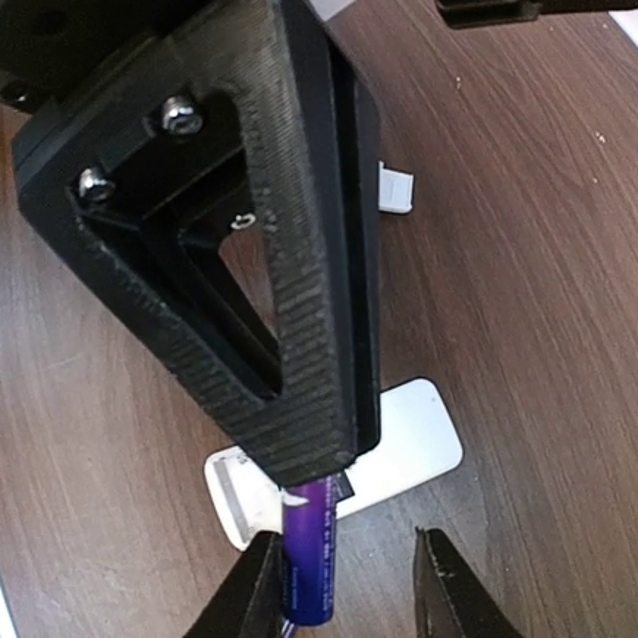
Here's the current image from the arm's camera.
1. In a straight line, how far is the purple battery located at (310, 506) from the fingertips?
Roughly 0.9 in
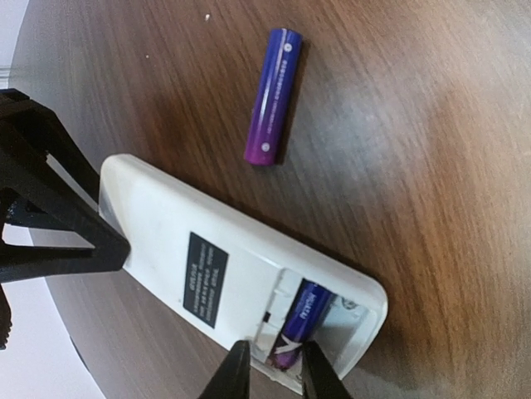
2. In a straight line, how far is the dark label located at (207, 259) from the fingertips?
Roughly 1.7 in
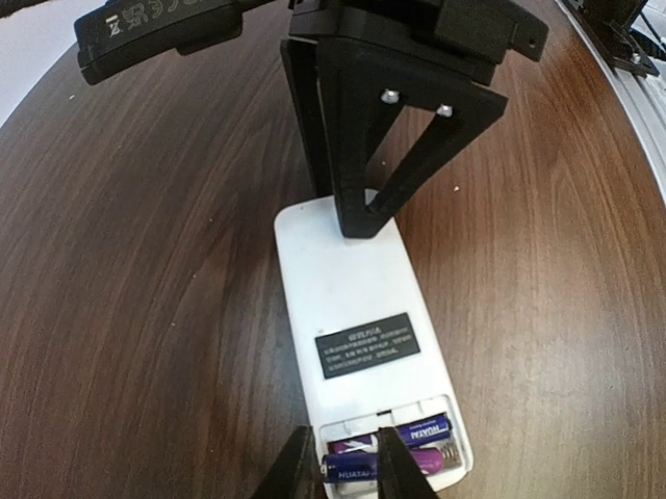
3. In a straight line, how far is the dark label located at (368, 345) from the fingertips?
Roughly 1.6 in
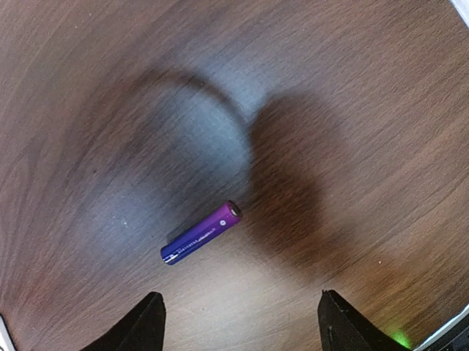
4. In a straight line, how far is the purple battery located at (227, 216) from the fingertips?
Roughly 1.5 in
